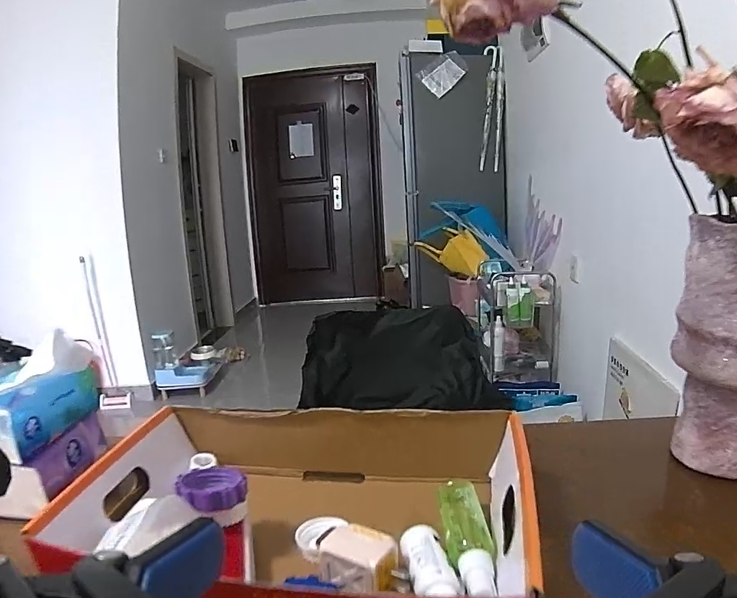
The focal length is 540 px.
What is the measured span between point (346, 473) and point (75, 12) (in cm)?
307.1

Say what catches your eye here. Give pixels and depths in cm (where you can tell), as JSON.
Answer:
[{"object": "green bottle", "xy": [460, 511], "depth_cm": 36.6}, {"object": "plug adapter", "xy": [356, 554], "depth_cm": 30.8}, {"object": "wooden table", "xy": [651, 496], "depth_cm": 40.6}, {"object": "purple lid", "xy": [210, 487], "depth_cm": 35.4}, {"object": "cardboard box", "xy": [514, 453]}]

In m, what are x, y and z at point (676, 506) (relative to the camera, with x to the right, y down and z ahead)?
(0.268, 0.171, 0.385)

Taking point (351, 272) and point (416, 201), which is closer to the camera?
point (416, 201)

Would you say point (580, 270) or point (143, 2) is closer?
point (580, 270)

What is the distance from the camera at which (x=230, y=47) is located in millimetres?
4419

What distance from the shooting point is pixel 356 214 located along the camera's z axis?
4.807 meters

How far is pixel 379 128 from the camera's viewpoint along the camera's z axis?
4645 mm

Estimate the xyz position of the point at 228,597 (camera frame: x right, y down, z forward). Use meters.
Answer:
(-0.079, 0.158, 0.251)

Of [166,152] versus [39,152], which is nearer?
[39,152]

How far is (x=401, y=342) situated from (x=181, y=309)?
2.243 metres

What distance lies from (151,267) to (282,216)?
201.4 cm

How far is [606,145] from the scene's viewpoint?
1424 mm

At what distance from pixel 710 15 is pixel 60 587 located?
3.807 ft

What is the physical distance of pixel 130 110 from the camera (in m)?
2.651

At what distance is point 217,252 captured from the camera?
4.072m

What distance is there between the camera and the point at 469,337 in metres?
1.556

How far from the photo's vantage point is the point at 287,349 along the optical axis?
3.573 m
